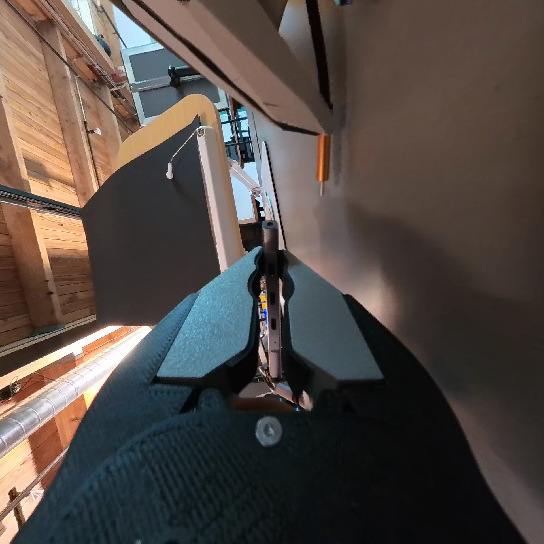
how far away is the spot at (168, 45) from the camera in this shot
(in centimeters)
11.0
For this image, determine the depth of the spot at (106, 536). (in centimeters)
3.7
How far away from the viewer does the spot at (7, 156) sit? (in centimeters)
253.1
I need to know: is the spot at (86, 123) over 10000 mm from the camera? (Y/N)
N
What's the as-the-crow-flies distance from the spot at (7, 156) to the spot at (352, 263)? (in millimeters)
4036
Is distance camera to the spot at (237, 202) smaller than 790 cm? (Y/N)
Y
